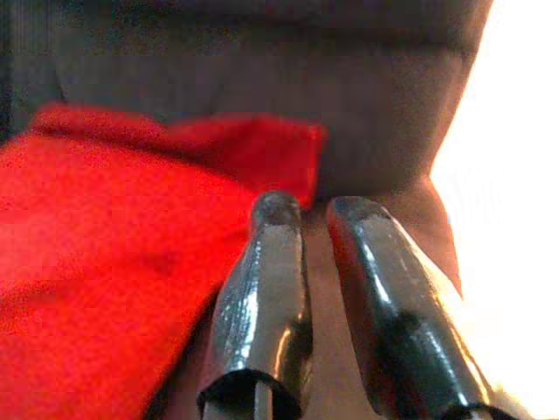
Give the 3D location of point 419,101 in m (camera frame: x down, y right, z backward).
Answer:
(-0.119, 0.157, -0.397)

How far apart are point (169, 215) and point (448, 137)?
0.341 metres

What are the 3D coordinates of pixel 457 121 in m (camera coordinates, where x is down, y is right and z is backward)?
(-0.105, 0.217, -0.431)

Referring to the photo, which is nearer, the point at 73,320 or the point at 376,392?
the point at 376,392

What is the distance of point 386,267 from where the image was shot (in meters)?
0.062

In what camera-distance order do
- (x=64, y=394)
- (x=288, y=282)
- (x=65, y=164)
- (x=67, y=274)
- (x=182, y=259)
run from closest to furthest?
1. (x=288, y=282)
2. (x=64, y=394)
3. (x=67, y=274)
4. (x=182, y=259)
5. (x=65, y=164)

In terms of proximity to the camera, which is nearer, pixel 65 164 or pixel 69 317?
pixel 69 317

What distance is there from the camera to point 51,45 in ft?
1.657

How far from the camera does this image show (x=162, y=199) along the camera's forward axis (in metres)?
0.330

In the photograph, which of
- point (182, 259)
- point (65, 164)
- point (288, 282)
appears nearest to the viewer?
point (288, 282)

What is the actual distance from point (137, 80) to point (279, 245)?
479 millimetres

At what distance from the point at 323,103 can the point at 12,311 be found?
343 mm

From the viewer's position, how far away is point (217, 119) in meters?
0.436

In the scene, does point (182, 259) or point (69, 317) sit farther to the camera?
point (182, 259)

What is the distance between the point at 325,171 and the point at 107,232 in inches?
9.42

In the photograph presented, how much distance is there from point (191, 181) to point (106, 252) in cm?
11.6

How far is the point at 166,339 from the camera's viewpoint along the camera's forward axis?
0.900 feet

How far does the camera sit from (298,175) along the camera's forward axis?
398 millimetres

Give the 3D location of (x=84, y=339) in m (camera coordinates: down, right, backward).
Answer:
(0.091, -0.134, -0.238)

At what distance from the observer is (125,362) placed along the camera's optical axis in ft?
0.810

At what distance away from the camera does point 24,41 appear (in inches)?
20.65

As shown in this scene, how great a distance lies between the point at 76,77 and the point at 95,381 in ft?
1.429

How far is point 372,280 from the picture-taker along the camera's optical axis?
6.1cm
